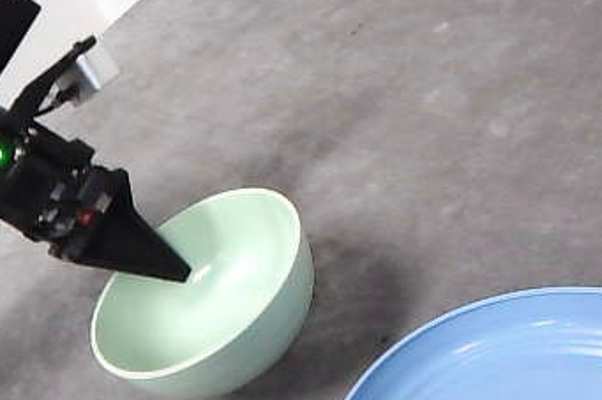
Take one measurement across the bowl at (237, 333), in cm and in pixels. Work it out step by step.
Actual span ≈ 12.8 cm
Edge pixels: (132, 383), (296, 213)
Apparent span = √((296 − 132)² + (383 − 213)²) = 236 px
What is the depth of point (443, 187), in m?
0.48
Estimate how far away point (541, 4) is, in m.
0.56
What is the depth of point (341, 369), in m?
0.43
